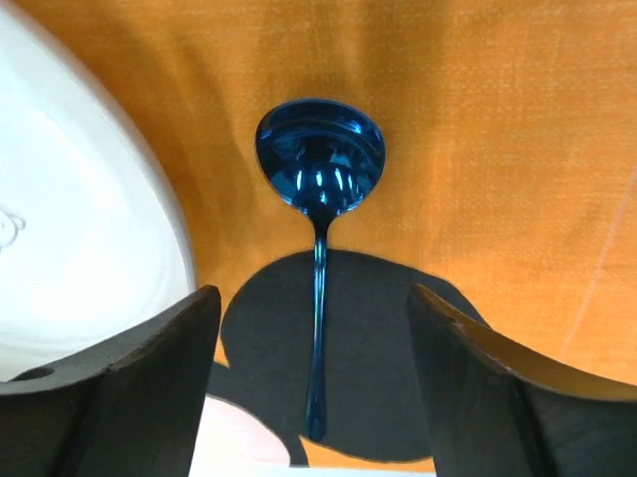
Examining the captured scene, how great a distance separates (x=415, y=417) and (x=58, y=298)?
0.613 feet

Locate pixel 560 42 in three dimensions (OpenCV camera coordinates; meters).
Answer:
(0.065, -0.053, 0.111)

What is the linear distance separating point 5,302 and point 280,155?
0.16 m

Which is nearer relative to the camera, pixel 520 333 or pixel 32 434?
pixel 32 434

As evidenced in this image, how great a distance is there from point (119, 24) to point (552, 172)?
0.14 metres

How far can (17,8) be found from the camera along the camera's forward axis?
4.54 inches

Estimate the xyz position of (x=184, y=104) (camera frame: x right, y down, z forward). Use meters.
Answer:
(-0.042, -0.042, 0.132)

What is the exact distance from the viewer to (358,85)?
0.12m

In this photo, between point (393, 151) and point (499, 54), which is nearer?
point (499, 54)

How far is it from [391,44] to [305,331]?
4.95 inches

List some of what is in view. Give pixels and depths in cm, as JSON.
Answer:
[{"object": "orange placemat", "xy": [515, 103], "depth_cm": 12.2}, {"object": "blue spoon", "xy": [319, 168], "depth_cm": 12.5}]

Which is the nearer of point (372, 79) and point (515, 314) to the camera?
point (372, 79)

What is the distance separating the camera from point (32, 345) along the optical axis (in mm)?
205

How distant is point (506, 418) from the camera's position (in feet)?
0.24

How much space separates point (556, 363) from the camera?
82 mm

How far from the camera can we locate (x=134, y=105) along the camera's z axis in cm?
13.3

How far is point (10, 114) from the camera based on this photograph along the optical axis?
5.34 inches

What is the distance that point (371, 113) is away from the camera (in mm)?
128
